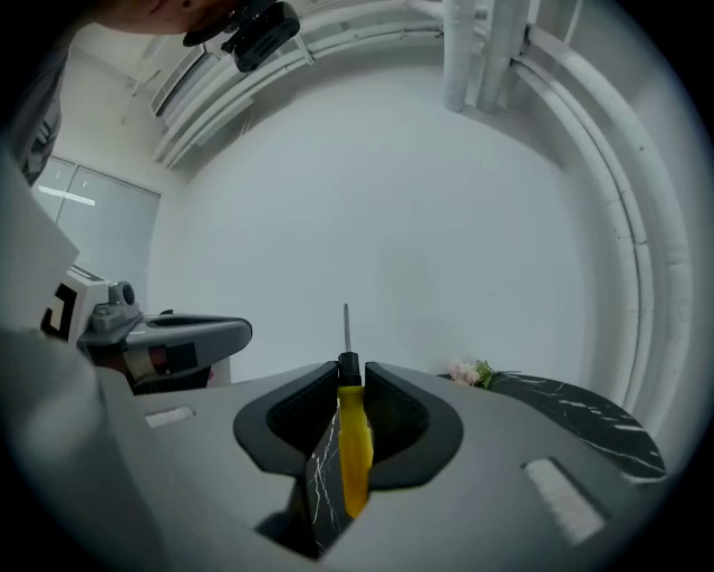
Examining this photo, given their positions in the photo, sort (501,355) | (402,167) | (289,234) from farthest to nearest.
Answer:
(289,234) → (402,167) → (501,355)

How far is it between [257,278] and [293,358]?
0.442 metres

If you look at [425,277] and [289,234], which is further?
[289,234]

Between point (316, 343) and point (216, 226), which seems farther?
point (216, 226)

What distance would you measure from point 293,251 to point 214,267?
0.684 meters

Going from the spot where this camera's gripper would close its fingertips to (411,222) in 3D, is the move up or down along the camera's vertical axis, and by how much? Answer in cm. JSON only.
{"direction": "up", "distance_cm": 28.1}

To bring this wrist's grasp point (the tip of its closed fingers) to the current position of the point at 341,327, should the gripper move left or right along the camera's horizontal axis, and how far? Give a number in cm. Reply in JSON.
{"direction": "left", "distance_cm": 4.8}

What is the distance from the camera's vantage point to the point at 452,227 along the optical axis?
0.565 m

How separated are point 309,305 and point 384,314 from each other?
12.56 inches

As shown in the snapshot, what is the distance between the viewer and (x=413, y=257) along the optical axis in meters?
0.601

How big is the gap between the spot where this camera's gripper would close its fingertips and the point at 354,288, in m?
0.551

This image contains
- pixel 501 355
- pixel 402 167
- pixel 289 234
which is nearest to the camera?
pixel 501 355

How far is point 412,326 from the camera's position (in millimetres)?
587

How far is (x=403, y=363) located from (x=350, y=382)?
57.3 cm

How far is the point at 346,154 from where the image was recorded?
0.709 m

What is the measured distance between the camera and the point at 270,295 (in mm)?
770

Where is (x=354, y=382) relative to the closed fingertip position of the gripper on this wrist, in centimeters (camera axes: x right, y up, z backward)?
(0.6, -1.1, 0.8)

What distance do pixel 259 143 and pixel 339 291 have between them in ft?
4.162

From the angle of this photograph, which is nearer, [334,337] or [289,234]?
[334,337]

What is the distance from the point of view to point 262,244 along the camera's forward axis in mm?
808

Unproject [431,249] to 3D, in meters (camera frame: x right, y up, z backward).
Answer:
(0.279, 0.120, -0.585)

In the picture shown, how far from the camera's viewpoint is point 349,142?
71.1cm

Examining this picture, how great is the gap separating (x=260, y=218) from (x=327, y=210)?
42.1cm

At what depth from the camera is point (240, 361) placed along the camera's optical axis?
31.99 inches

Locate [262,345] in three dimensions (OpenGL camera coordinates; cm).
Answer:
(-47.6, -32.6, -76.7)

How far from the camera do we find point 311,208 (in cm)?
73.6

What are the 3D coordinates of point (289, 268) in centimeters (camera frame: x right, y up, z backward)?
(-30.6, 6.3, -74.6)
